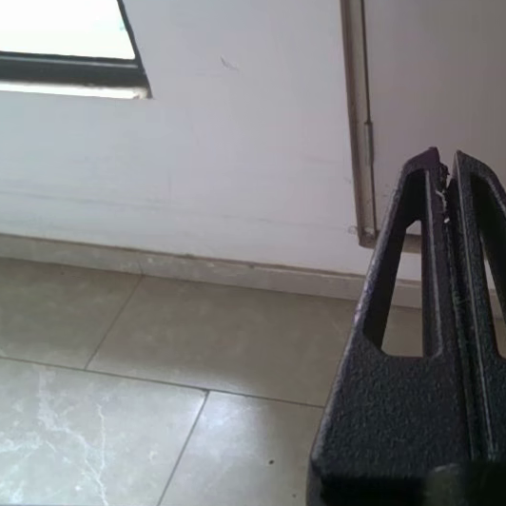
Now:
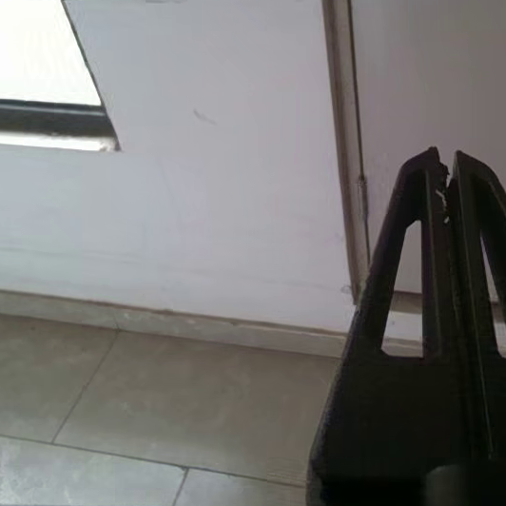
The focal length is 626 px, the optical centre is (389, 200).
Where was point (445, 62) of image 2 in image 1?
[443, 13]
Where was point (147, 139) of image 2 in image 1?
[177, 88]
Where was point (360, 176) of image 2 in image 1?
[367, 120]
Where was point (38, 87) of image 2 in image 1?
[77, 41]
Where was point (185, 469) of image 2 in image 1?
[206, 391]
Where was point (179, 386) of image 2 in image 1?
[198, 323]
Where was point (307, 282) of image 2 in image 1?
[317, 225]
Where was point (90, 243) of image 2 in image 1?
[119, 189]
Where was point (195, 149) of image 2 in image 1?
[219, 96]
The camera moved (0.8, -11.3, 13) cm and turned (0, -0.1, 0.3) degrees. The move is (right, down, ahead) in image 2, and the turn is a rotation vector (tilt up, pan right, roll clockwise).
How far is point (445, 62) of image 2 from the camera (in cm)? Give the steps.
In image 1: (443, 13)
Lens distortion: small
Corrected for the turn = (443, 13) rotated by (0, 0.1, -0.3) degrees = (443, 13)
Parallax in y = 13 - 62 = -49 px
Pixels from centre = 13 - 200 = -187 px
Depth = (focal length * move down - pixels from centre * move ahead) / parallax = (626 * (-11.3) - (-187) * 13) / (-49) = (-7073.8 - (-2431)) / (-49) = -4642.8 / (-49) = 94.8 cm
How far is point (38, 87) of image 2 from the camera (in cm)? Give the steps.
In image 1: (77, 41)
Lens distortion: small
Corrected for the turn = (77, 41) rotated by (0, 0.1, -0.3) degrees = (78, 43)
Parallax in y = 43 - 87 = -44 px
Pixels from centre = 43 - 200 = -157 px
Depth = (focal length * move down - pixels from centre * move ahead) / parallax = (626 * (-11.3) - (-157) * 13) / (-44) = (-7073.8 - (-2041)) / (-44) = -5032.8 / (-44) = 114.4 cm
